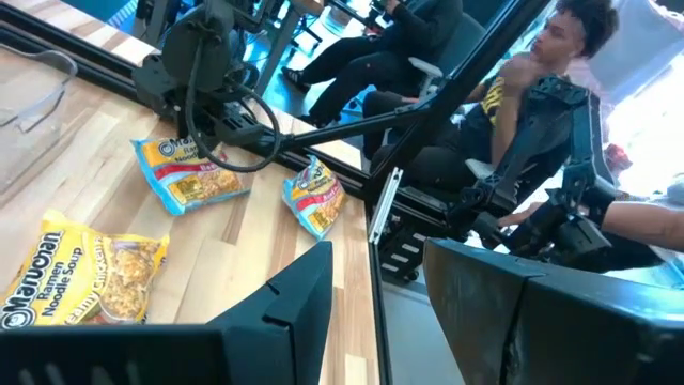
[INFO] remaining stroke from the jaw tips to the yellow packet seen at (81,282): 7 in.
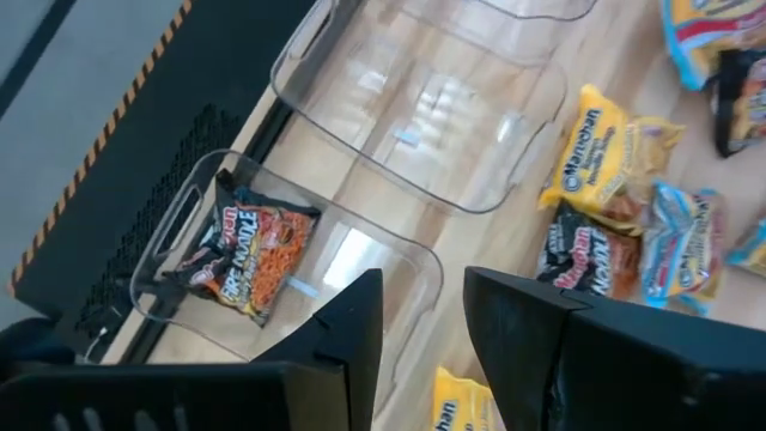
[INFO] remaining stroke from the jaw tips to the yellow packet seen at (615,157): 13 in.
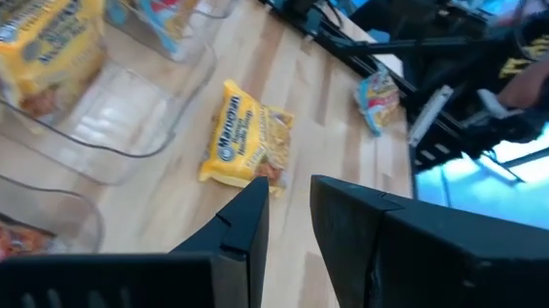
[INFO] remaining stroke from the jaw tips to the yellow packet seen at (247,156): 11 in.
